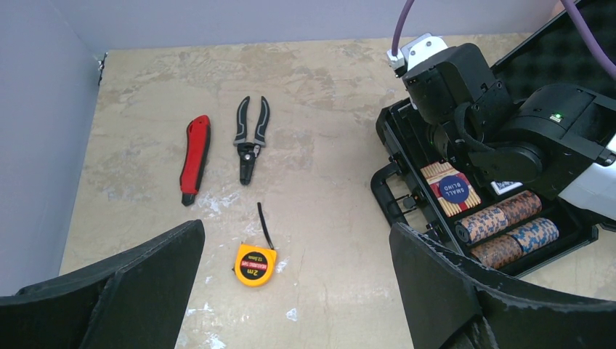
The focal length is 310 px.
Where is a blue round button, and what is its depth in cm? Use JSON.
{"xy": [452, 185], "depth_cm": 50.4}
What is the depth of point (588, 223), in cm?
46.8
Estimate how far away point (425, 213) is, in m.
0.497
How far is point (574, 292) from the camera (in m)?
0.475
